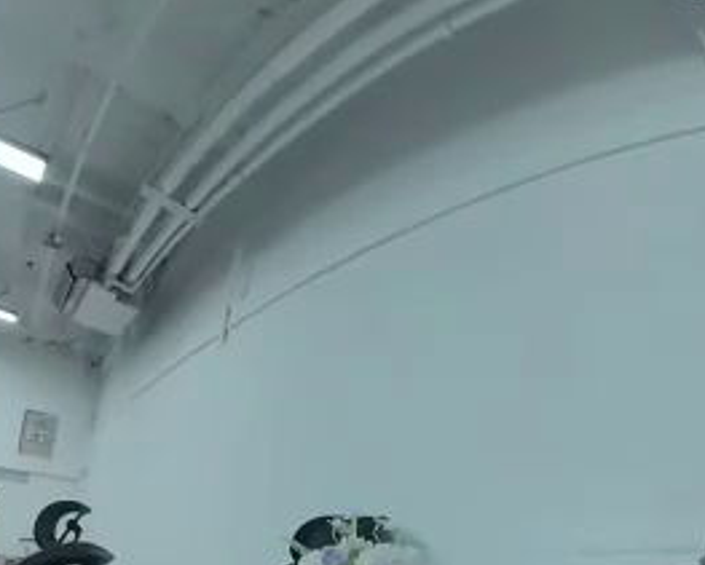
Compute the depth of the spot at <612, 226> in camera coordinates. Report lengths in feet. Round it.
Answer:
roughly 3 feet
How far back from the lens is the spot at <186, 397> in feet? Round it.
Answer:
roughly 9 feet
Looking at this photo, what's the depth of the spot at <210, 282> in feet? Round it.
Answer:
roughly 10 feet
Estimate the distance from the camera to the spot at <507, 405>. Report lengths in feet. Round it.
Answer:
roughly 3 feet
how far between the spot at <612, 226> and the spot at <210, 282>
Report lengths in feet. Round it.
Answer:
roughly 9 feet
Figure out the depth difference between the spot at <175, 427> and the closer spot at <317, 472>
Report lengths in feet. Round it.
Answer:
roughly 4 feet
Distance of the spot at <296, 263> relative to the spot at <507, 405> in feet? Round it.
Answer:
roughly 5 feet
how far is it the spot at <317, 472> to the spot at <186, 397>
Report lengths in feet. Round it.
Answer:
roughly 5 feet
